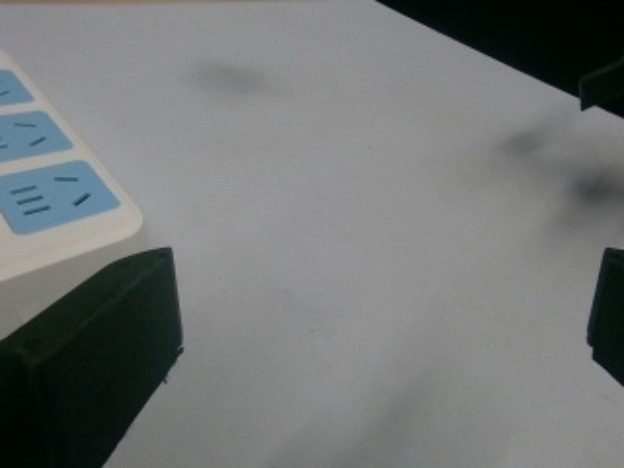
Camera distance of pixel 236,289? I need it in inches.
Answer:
7.3
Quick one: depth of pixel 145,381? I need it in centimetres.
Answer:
7.6
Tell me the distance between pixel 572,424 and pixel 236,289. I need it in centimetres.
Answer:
15.2
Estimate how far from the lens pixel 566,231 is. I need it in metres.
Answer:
0.276
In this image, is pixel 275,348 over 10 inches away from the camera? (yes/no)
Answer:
no
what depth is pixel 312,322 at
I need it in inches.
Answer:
7.1
